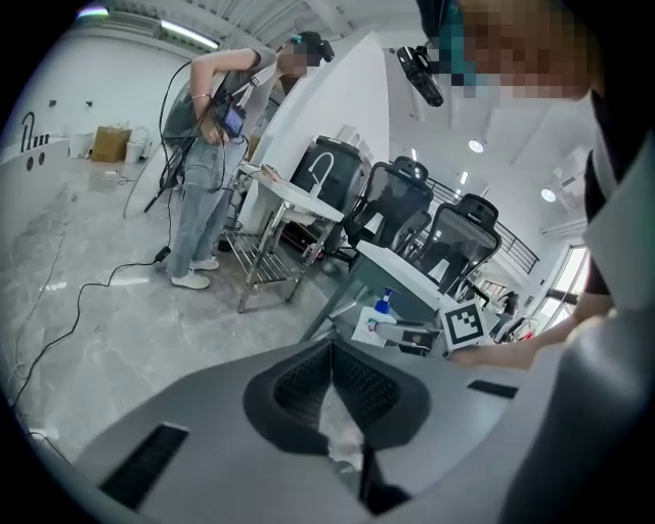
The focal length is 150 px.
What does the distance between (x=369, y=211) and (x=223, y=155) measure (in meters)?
1.046

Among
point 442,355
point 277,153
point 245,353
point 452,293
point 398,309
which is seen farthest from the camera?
point 277,153

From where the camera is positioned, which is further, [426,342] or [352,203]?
[352,203]

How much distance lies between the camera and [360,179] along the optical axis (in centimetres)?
127.3

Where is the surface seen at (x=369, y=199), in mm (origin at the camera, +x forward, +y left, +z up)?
(1214, -354, 530)

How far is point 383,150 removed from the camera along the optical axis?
3210 mm

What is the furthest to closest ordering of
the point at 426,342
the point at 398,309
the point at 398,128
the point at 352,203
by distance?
the point at 398,128 → the point at 352,203 → the point at 398,309 → the point at 426,342

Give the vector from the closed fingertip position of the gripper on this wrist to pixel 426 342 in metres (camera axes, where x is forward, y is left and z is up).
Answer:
(0.103, -0.155, -0.079)

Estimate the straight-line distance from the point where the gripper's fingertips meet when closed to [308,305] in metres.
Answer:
1.045

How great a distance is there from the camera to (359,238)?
1237mm

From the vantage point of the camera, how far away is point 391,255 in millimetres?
737

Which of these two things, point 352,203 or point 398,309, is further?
point 352,203

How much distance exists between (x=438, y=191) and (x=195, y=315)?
7.248 meters

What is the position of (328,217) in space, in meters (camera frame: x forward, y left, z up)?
(0.883, -0.002, 0.263)

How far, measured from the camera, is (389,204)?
1145mm

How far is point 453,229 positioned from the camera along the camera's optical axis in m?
0.908

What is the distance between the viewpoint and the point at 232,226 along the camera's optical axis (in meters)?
1.226

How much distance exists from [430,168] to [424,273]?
6289 millimetres

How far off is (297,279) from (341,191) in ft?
2.688

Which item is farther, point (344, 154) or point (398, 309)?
point (344, 154)

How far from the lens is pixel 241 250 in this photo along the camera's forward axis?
1.421 m

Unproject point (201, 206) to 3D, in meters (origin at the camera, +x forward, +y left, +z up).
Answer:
(0.532, 0.544, 0.241)

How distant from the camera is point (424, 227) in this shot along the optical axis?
1.420 m

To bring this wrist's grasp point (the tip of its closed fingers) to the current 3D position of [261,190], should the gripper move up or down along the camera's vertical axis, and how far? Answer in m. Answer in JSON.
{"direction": "up", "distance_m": 0.476}

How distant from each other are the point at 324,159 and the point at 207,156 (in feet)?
3.381

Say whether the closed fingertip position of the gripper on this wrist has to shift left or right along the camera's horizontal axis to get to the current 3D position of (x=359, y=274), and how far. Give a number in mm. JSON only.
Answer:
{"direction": "right", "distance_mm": 97}

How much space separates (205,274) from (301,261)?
0.750 metres
